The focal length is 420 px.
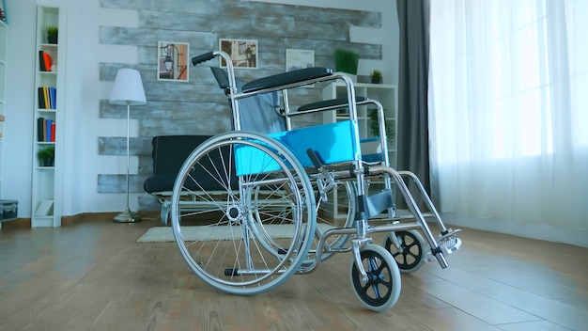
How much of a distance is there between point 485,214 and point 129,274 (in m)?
2.09

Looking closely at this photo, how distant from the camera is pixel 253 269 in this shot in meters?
1.28

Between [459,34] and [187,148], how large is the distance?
7.66 ft

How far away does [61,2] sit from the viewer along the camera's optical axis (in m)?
3.46

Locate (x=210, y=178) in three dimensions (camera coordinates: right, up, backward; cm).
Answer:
(-64, -10, -325)

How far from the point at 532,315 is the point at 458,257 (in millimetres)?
801

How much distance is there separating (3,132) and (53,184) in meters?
0.52

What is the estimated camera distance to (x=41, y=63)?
3.30 metres

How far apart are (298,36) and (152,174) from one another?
6.31ft

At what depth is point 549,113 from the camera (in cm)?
212

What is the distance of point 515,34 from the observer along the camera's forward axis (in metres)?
2.34

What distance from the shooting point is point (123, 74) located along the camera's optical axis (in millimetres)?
3557

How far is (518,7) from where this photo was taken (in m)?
2.33

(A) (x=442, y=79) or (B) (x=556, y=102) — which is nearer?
(B) (x=556, y=102)

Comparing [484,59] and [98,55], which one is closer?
[484,59]

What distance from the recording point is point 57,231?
2.83 meters

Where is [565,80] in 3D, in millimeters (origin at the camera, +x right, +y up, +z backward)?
(1280, 400, -1981)

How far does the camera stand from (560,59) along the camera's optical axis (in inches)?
79.1

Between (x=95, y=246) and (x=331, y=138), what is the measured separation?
5.10 ft

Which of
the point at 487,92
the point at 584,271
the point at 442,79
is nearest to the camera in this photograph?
the point at 584,271

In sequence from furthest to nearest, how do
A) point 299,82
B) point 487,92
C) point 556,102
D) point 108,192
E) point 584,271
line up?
1. point 108,192
2. point 487,92
3. point 556,102
4. point 584,271
5. point 299,82

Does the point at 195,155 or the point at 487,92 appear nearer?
the point at 195,155

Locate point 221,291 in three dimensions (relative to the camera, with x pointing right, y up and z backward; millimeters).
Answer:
(-211, -367, -1222)
